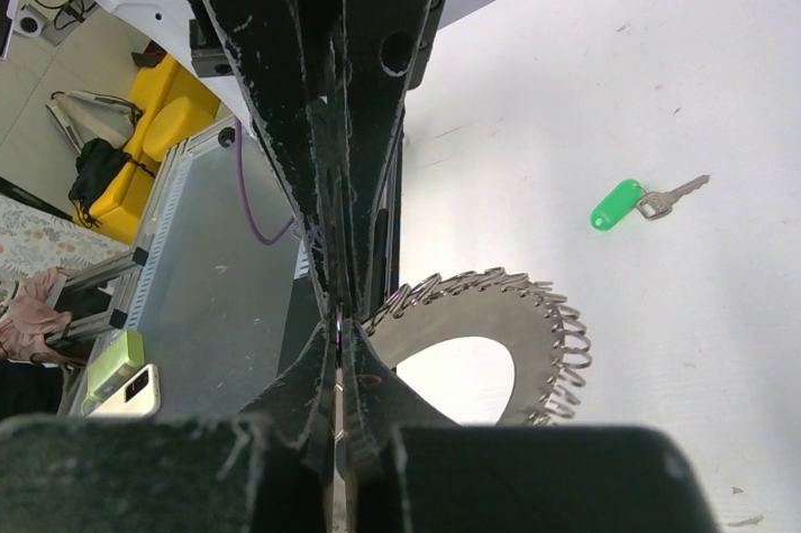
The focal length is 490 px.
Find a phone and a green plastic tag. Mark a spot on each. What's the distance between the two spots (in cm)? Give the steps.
Phone: at (134, 403), depth ≈ 67.0 cm
Green plastic tag: at (616, 204), depth ≈ 39.3 cm
Difference in the image plane ≈ 56.5 cm
Depth difference = 67.0 − 39.3 = 27.7 cm
Distance = √(difference in the image plane² + depth difference²) = √(56.5² + 27.7²) = 62.9 cm
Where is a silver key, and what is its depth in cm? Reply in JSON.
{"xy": [656, 202], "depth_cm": 38.6}
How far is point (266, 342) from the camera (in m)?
0.585
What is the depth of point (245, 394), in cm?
56.4
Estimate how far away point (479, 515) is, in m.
0.029
